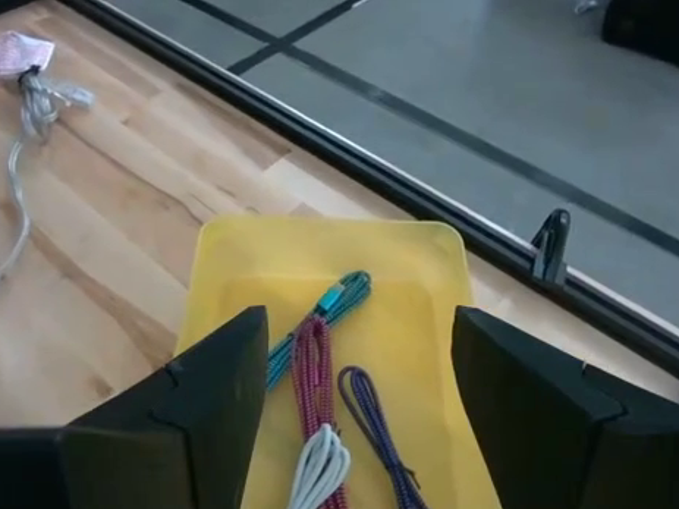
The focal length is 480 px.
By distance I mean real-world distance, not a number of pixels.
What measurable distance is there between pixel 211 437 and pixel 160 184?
420 millimetres

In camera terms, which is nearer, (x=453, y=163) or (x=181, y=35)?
(x=453, y=163)

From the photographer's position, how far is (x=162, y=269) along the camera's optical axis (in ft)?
1.281

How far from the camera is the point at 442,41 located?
7.550ft

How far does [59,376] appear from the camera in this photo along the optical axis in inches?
13.03

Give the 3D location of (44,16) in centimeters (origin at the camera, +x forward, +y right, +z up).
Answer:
(59.7, -38.1, 30.7)

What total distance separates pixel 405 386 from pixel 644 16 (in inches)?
101.88

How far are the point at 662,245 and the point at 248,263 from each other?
1716mm

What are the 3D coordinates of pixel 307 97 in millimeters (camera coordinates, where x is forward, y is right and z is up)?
(1983, -136, 653)

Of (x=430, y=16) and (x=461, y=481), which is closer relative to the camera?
(x=461, y=481)

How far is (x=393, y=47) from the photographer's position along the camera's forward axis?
2243mm

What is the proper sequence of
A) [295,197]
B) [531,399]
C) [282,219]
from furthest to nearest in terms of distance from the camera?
[295,197], [282,219], [531,399]

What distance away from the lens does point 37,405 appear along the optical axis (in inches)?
12.52

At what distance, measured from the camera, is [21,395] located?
32.1 cm

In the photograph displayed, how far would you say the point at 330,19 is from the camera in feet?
7.729

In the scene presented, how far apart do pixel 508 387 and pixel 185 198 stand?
0.398 m

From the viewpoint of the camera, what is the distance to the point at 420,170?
5.812ft
